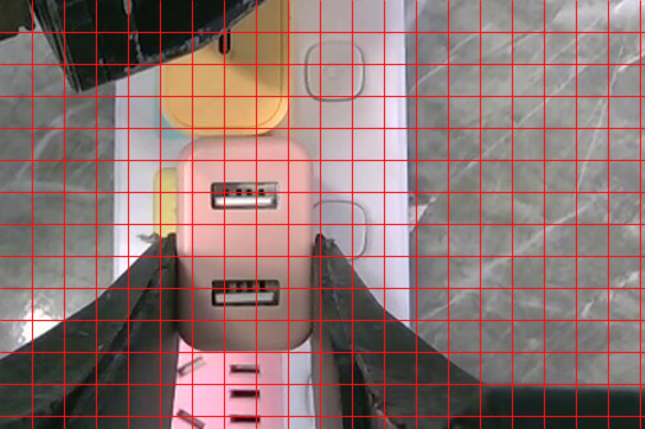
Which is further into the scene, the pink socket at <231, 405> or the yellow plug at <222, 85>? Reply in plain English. Between the pink socket at <231, 405> and the yellow plug at <222, 85>, the more distant from the lens is the pink socket.
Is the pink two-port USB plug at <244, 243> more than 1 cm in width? yes
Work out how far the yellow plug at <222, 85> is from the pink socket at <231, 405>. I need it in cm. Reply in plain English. Straight-line distance, the yellow plug at <222, 85> to the pink socket at <231, 405>: 8.0 cm.
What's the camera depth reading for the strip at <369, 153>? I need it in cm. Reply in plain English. The image puts the strip at <369, 153> at a depth of 17.8 cm.
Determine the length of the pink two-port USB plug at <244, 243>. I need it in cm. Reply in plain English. A ruler laid along the pink two-port USB plug at <244, 243> would read about 3.9 cm.
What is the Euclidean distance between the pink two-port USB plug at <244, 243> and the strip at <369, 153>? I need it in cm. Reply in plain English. The strip at <369, 153> lies at a distance from the pink two-port USB plug at <244, 243> of about 5.5 cm.
